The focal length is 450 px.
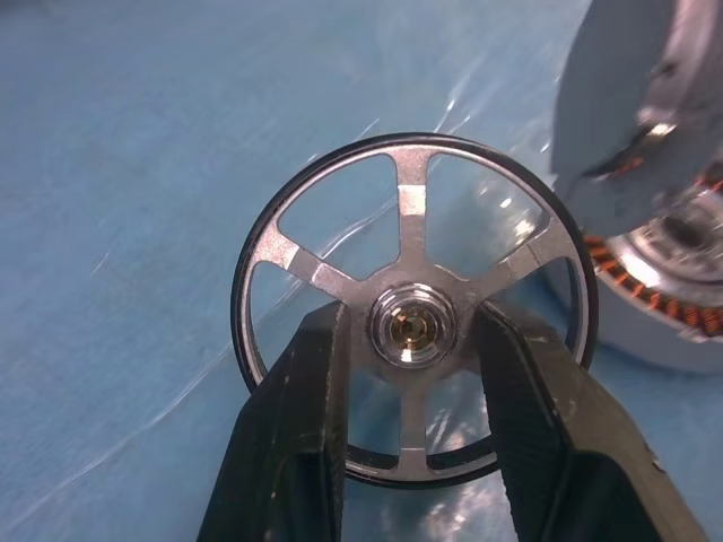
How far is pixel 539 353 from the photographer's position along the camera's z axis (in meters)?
0.070

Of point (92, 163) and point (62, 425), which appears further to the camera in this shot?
point (92, 163)

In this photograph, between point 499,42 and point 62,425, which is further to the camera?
point 499,42

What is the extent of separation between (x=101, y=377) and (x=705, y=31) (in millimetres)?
188

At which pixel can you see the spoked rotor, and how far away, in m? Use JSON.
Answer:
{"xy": [415, 226], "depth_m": 0.095}

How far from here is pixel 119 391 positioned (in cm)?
14.5

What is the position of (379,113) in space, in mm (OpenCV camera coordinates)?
(7, -79, 220)

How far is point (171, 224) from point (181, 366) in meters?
0.062

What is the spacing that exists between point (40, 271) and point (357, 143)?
14.4 cm

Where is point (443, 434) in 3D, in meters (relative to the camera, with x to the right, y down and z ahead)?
(0.025, 0.051, 0.141)

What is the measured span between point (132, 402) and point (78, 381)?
0.068 feet

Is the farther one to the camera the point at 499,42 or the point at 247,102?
the point at 499,42

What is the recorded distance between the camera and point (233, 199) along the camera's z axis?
0.187m

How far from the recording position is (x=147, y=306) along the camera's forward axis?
0.526ft

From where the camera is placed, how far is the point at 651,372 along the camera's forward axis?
15.6 cm

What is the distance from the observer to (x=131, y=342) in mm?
153

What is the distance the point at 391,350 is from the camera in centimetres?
9.6

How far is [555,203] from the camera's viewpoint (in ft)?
0.300
